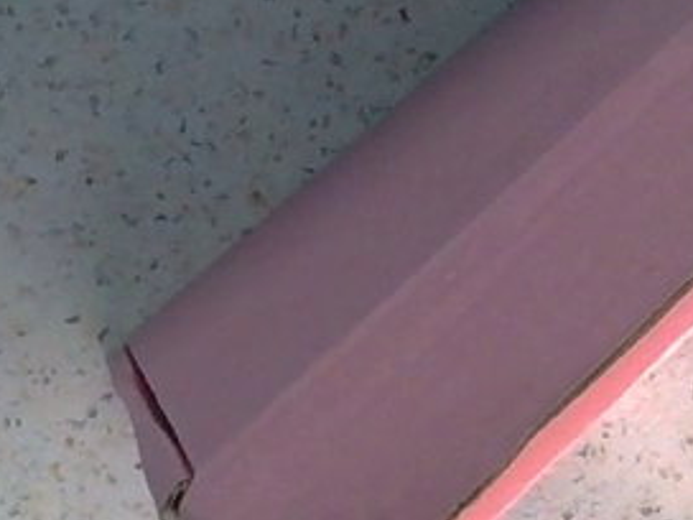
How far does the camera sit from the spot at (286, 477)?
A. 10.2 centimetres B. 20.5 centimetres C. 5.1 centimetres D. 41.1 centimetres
A. 10.2 centimetres

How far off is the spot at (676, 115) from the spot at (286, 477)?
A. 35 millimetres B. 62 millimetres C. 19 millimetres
B. 62 millimetres

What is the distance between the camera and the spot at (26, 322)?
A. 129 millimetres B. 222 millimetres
B. 222 millimetres

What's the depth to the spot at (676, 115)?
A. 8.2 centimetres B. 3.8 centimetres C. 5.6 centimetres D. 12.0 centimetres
D. 12.0 centimetres

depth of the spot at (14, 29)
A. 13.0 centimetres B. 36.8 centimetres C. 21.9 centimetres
C. 21.9 centimetres

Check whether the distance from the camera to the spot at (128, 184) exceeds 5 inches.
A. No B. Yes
B. Yes

